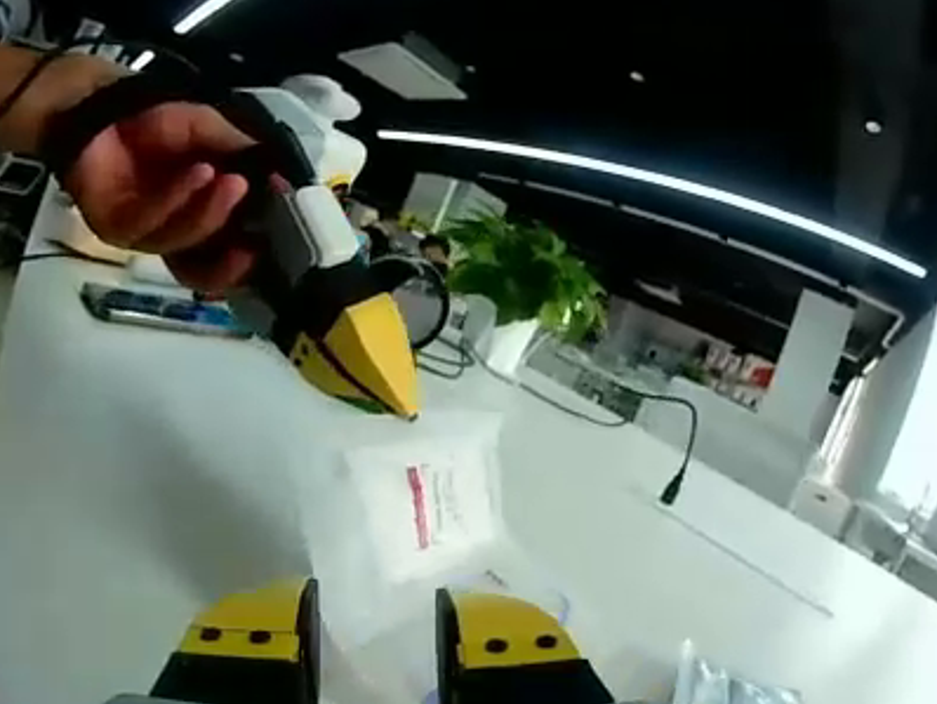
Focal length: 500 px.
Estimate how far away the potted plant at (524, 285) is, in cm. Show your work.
Real size ≈ 25.7 cm
Edges: (488, 213), (546, 329)
Size in pixels = √((546 - 488)² + (329 - 213)²) = 130 px
Depth = focal length × real size / size in pixels = 500 × 25.7 / 130 = 98.8 cm
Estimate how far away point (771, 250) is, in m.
3.589
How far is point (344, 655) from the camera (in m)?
0.150
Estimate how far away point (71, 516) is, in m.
0.155
